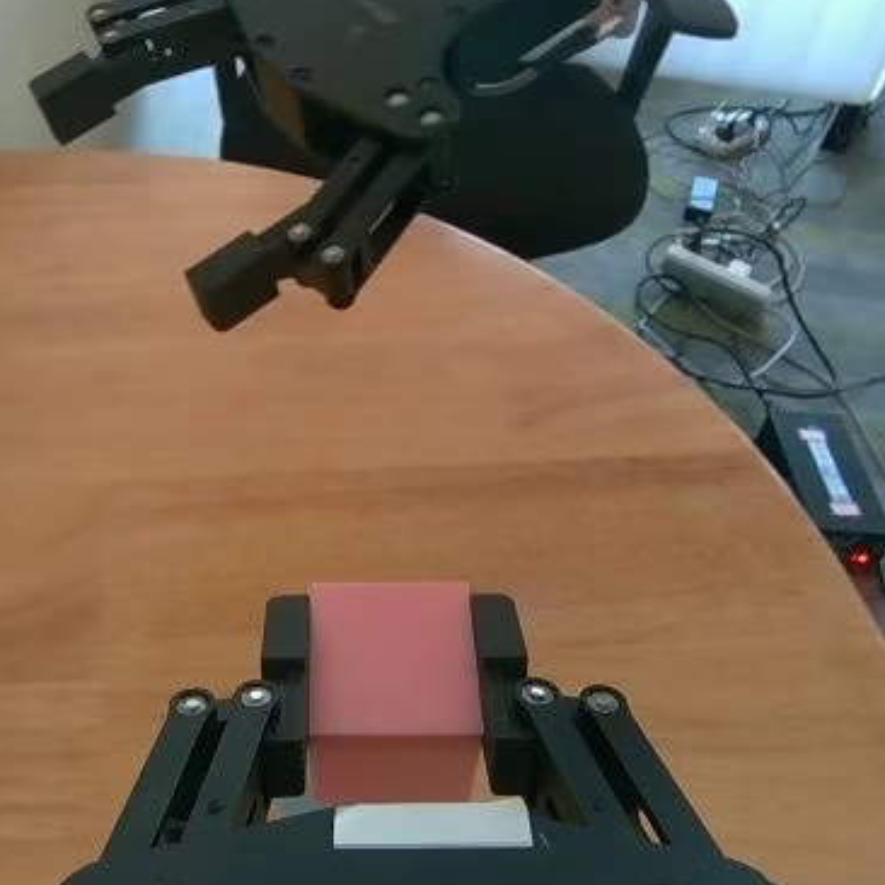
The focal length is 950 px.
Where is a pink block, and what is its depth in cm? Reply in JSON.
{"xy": [395, 666], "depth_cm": 15.6}
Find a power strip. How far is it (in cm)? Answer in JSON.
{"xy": [738, 296], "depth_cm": 156.8}
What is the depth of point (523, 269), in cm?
42.7
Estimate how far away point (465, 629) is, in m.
0.161
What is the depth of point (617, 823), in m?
0.117
